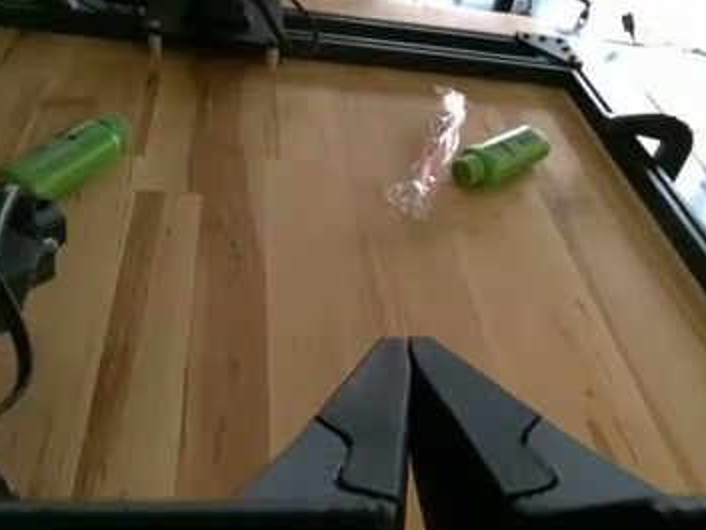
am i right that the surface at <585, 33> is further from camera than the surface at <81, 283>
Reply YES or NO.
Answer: YES
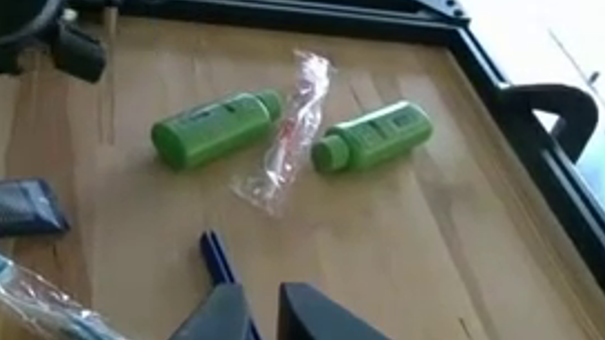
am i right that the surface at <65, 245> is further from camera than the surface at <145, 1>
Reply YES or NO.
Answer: NO
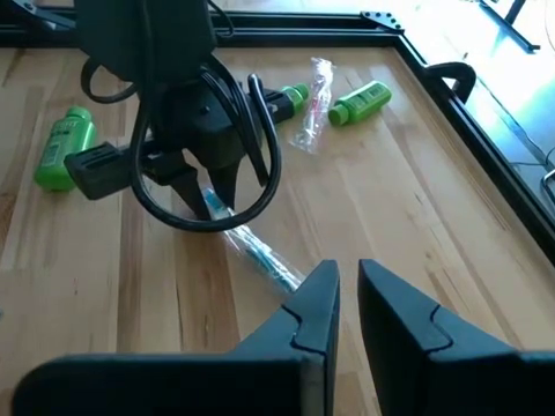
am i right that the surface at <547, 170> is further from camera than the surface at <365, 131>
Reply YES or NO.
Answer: YES
